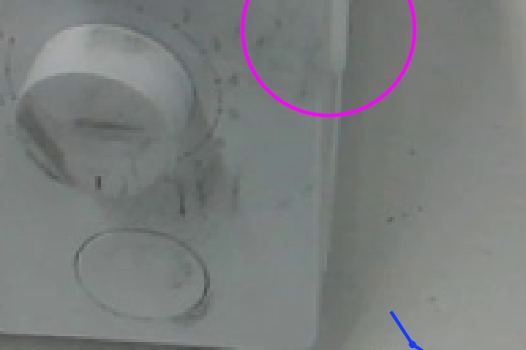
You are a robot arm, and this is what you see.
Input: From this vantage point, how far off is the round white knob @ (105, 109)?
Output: 20.8 cm
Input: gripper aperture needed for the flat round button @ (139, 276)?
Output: 3.6 cm
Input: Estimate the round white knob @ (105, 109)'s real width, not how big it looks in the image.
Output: 3.5 cm
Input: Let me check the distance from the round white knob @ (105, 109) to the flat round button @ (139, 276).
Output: 7.2 cm
